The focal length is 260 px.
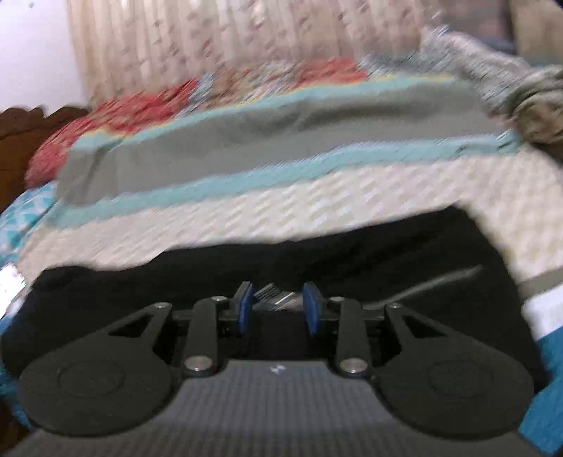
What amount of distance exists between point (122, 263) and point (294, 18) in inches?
52.07

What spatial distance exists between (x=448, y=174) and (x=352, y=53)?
3.648 feet

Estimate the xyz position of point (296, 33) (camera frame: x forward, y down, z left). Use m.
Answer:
(1.069, -0.982, -0.109)

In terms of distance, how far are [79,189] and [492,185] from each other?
3.530 ft

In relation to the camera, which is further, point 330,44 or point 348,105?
point 330,44

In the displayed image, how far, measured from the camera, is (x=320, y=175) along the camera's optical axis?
46.2cm

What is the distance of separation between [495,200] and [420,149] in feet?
0.692

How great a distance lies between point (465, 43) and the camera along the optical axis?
0.640 m

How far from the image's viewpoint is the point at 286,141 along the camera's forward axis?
24.22 inches

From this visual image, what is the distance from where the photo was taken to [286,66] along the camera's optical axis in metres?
0.942

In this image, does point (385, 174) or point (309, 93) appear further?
point (309, 93)

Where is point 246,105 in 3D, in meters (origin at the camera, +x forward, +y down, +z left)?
(0.676, -0.337, 0.079)

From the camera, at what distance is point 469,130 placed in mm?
466

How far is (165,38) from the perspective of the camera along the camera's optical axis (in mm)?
1056

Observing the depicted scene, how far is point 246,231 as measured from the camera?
39.1cm

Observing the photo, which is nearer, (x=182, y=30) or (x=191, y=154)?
(x=191, y=154)

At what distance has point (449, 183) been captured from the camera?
348 millimetres
